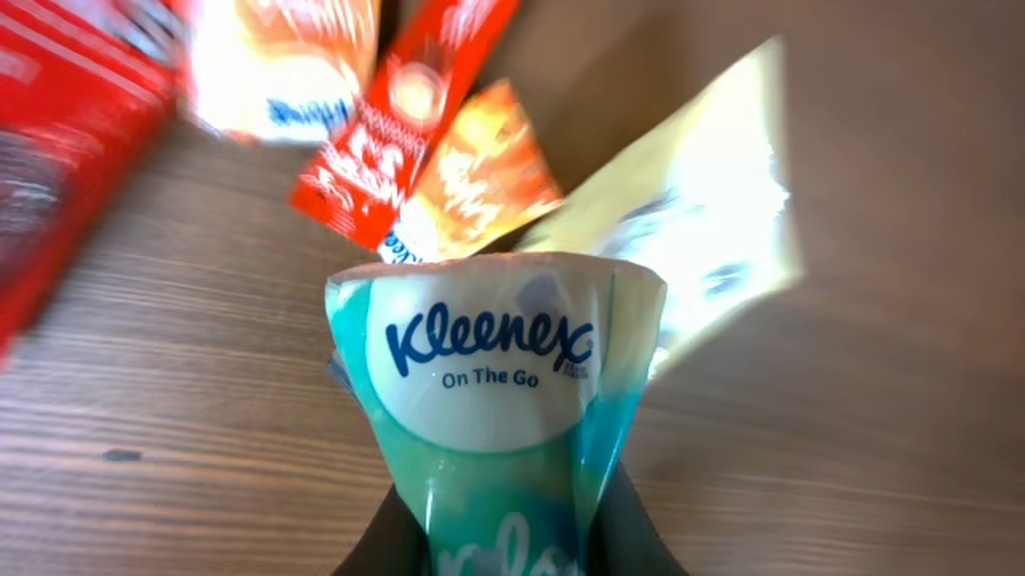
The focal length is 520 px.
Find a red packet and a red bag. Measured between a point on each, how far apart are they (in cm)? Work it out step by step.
Red packet: pixel (354, 191), depth ≈ 18.5 cm
Red bag: pixel (87, 93), depth ≈ 14.8 cm
Offset across the image ≈ 7.0 cm
Depth offset = 18.5 - 14.8 = 3.7 cm
Straight-line distance = √(offset across the image² + depth offset²) = √(7.0² + 3.7²) = 7.9 cm
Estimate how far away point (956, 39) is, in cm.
28.6
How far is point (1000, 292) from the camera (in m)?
0.37
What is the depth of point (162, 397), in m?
0.22
